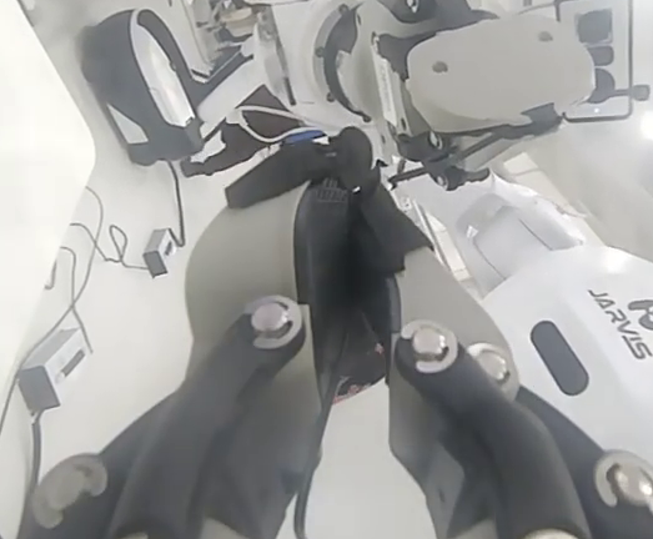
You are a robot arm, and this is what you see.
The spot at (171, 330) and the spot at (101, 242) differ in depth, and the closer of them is the spot at (101, 242).
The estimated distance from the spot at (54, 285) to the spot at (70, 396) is 0.36 meters.
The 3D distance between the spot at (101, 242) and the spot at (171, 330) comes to 0.56 meters.
